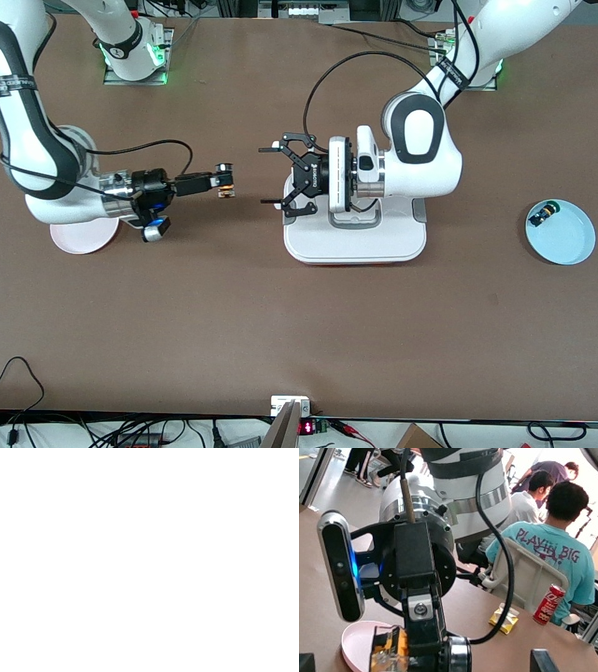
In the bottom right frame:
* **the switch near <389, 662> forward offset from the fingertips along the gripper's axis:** 19.6 centimetres
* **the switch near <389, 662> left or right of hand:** left
